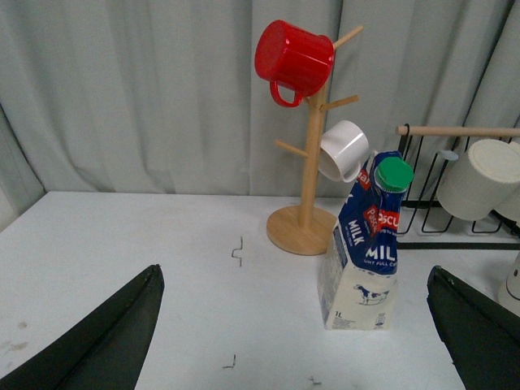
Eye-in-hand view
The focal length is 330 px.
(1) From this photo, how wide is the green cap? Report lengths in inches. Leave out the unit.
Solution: 1.2
